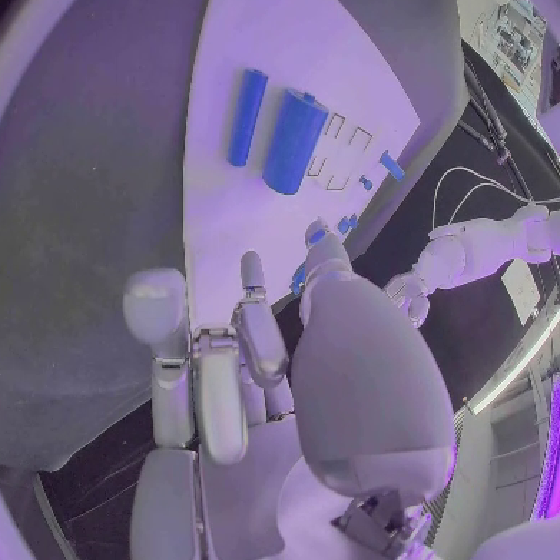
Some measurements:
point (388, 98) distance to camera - 17.4cm
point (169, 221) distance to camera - 13.5cm
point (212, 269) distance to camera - 20.5cm
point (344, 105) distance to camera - 15.2cm
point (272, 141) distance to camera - 13.4cm
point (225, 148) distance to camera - 12.2cm
